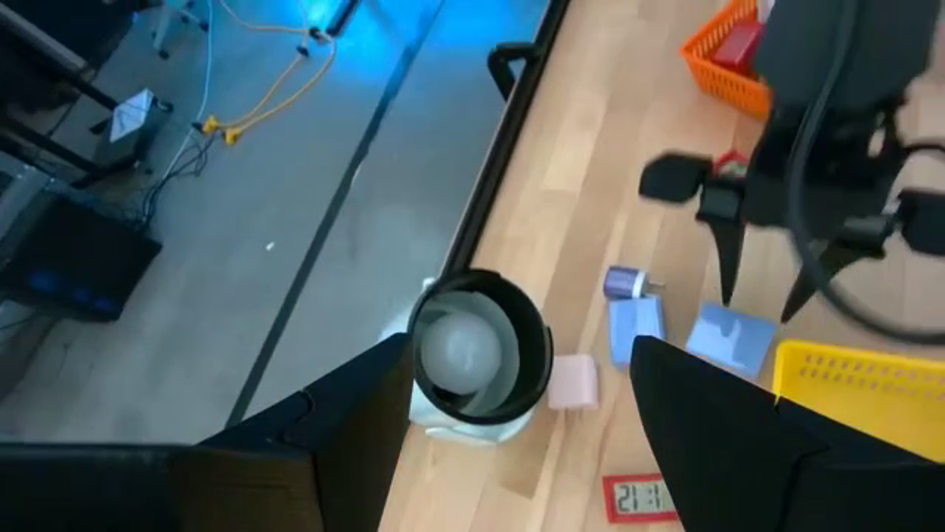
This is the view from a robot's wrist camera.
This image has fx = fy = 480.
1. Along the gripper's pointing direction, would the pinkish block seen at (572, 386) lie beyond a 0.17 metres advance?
Yes
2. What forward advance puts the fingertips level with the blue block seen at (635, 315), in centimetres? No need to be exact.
28 centimetres
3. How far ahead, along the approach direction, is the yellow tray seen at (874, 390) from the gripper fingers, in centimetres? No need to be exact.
20 centimetres
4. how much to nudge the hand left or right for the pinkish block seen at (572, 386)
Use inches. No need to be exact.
Right by 3 inches
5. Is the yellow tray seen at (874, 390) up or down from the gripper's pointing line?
Down
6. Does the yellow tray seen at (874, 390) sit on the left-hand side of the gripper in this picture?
No
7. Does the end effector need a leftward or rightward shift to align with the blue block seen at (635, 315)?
Right
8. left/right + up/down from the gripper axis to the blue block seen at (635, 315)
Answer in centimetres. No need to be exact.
Right by 13 centimetres; down by 12 centimetres
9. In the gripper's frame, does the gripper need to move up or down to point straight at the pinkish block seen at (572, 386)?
Down
